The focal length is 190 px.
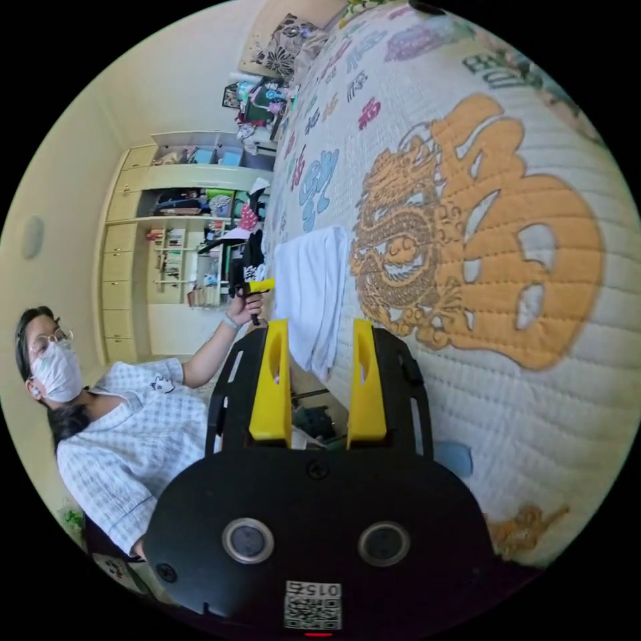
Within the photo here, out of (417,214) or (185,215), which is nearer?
(417,214)

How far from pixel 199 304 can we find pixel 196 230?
1.236 meters

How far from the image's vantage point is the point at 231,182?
201.8 cm

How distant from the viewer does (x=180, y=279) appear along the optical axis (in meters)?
2.391

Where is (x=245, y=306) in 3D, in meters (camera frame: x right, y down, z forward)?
(-0.212, -0.058, 0.501)

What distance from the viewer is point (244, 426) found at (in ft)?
0.197

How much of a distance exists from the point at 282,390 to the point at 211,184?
3.147 meters

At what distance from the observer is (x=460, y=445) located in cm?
7.5

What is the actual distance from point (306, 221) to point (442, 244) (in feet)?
0.880

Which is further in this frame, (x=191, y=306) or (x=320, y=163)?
(x=191, y=306)

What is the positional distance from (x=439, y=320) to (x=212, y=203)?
304.1 centimetres

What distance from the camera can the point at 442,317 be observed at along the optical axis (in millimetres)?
95

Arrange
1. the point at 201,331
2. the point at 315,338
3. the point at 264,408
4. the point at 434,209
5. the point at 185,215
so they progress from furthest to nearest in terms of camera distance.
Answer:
1. the point at 201,331
2. the point at 185,215
3. the point at 315,338
4. the point at 434,209
5. the point at 264,408

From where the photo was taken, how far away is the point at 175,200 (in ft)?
6.099

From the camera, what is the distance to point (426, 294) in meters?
0.105

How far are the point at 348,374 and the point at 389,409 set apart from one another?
0.125 meters

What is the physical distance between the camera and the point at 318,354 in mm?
222

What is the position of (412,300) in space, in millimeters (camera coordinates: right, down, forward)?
(61, -18, 115)

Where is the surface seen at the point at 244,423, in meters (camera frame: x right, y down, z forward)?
(-0.028, 0.036, 0.061)

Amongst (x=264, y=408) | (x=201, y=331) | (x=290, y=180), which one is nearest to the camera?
(x=264, y=408)

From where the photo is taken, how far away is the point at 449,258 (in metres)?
0.088

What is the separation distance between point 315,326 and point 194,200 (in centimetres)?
310.9
